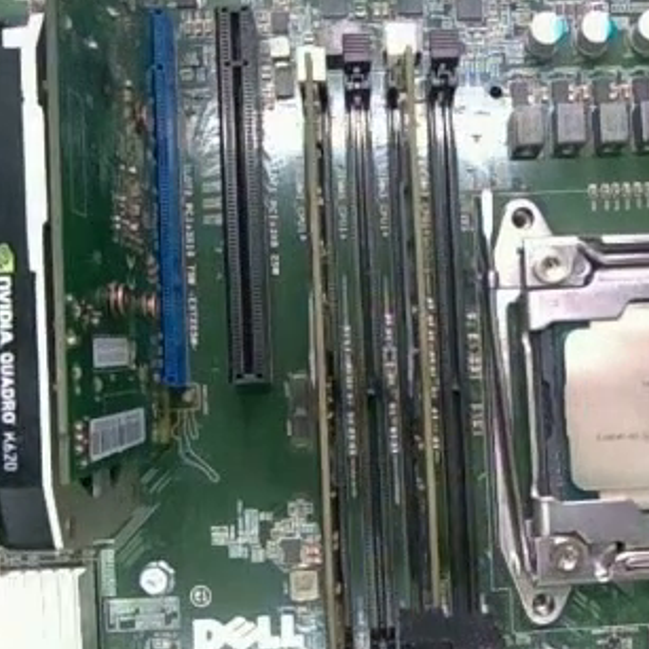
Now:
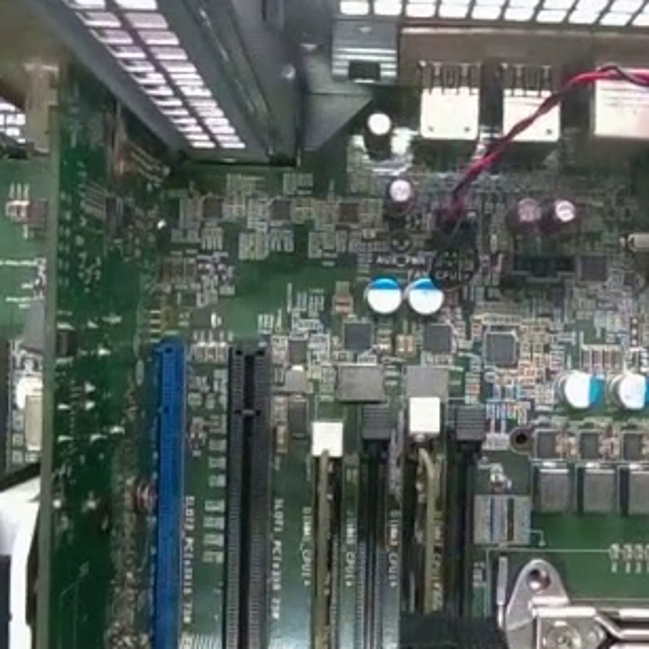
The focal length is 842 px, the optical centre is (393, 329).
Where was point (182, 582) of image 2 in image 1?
[185, 246]
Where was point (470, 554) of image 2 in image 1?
[456, 200]
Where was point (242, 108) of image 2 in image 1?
out of view
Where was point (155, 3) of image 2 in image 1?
out of view
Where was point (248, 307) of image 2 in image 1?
out of view
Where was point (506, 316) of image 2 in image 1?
out of view
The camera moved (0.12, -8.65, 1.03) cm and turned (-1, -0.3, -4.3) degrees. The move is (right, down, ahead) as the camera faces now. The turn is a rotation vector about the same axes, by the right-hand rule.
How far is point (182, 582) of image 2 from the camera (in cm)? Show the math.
Same point in image 1: (185, 246)
Lens distortion: small
With the camera's turn undone = (185, 246) rotated by (1, 0.3, 4.3) degrees = (197, 216)
Shift in y = 216 - 582 = -366 px
Pixels from centre = 216 - 329 = -113 px
Depth = (focal length * move down - pixels from centre * move ahead) / shift = (842 * (-8.65) - (-113) * 1.03) / (-366) = (-7283.3 - (-116.39)) / (-366) = -7166.91 / (-366) = 19.6 cm
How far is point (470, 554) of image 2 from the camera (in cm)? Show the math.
Same point in image 1: (456, 200)
Lens distortion: small
With the camera's turn undone = (456, 200) rotated by (1, 0.3, 4.3) degrees = (471, 190)
Shift in y = 190 - 554 = -364 px
Pixels from centre = 190 - 329 = -139 px
Depth = (focal length * move down - pixels from centre * move ahead) / shift = (842 * (-8.65) - (-139) * 1.03) / (-364) = (-7283.3 - (-143.17)) / (-364) = -7140.13 / (-364) = 19.6 cm
